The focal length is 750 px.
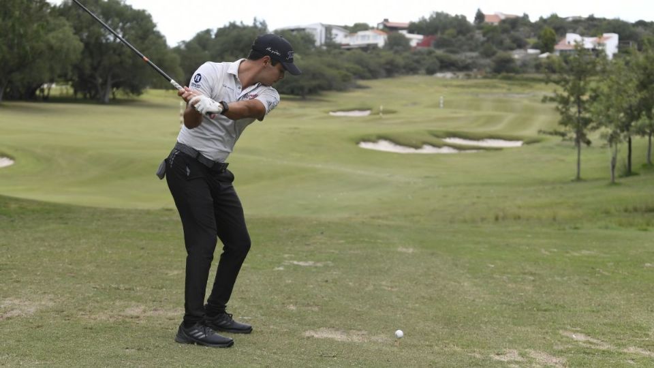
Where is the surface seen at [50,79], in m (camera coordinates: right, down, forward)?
(-28.48, -10.78, 77.81)

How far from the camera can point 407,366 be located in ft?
19.2

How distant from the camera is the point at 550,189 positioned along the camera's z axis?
30438 millimetres

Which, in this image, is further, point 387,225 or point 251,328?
point 387,225

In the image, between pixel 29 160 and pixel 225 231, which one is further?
pixel 29 160

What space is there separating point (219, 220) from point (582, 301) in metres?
5.22

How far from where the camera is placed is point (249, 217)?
19.9 m

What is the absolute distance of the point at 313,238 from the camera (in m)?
15.2

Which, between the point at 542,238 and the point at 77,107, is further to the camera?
the point at 77,107

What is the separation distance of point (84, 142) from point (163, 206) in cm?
1631

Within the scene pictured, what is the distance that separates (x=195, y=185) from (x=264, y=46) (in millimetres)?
1284

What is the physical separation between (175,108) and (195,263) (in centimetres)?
7407

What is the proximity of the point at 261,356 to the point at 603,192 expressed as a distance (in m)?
24.3

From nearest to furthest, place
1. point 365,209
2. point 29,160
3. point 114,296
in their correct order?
point 114,296, point 365,209, point 29,160

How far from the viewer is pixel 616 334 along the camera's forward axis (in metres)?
7.62

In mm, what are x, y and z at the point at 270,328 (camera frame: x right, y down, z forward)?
(-527, 1336, 6996)

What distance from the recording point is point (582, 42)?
38.4 meters

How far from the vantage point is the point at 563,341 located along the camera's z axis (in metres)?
7.26

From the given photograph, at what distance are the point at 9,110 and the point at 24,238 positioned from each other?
5449 centimetres

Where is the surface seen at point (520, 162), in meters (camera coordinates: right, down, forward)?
(11.08, -1.23, 43.16)

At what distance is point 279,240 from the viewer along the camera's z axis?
48.2ft

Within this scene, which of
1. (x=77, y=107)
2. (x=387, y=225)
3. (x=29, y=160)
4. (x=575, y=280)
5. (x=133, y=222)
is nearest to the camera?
(x=575, y=280)

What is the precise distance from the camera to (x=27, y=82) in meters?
71.9
